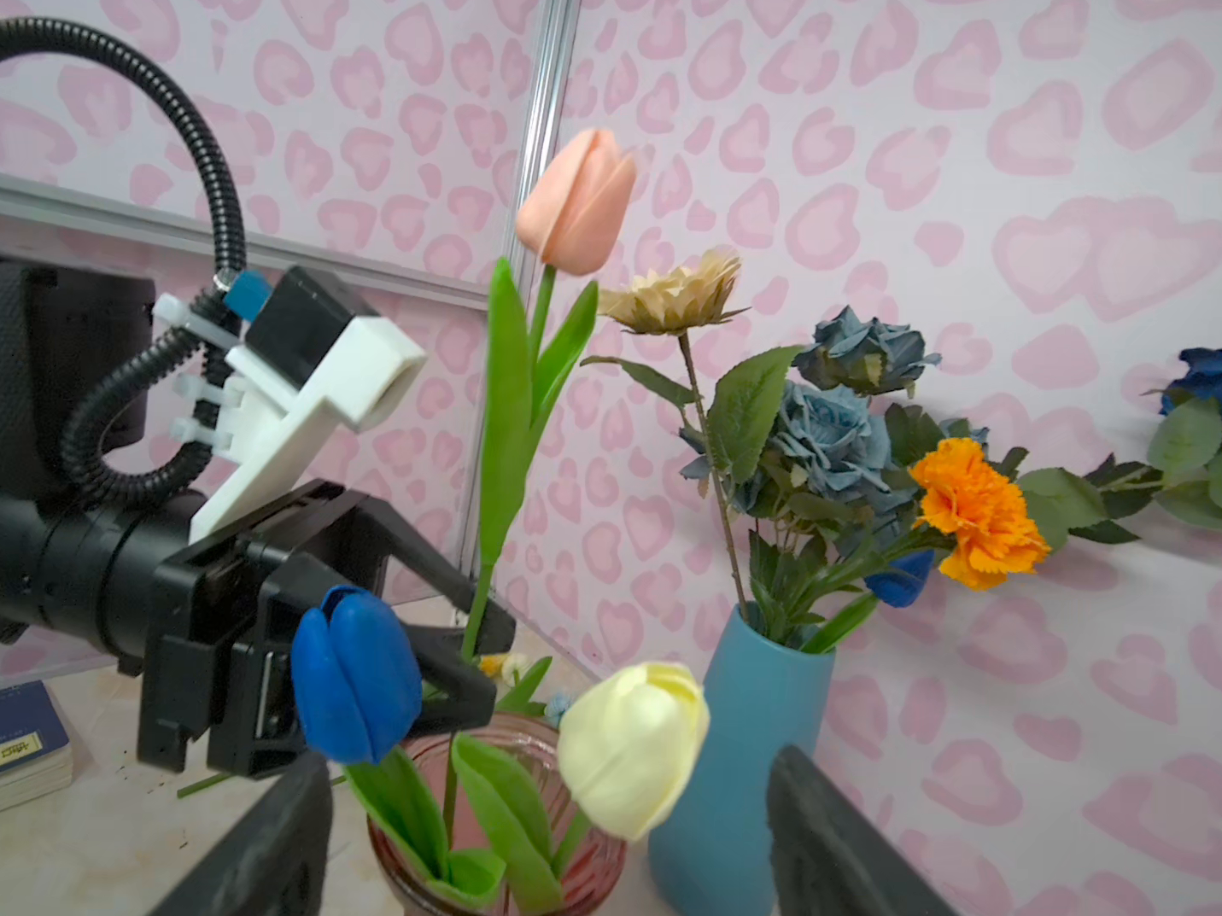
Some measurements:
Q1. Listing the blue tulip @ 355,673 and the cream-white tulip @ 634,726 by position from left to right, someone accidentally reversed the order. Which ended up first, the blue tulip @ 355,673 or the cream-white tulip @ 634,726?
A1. the cream-white tulip

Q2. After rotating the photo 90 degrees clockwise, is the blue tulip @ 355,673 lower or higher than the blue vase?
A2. higher

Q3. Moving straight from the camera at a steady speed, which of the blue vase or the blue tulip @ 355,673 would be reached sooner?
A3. the blue tulip

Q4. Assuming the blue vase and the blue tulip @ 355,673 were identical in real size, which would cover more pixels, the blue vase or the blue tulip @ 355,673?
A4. the blue tulip

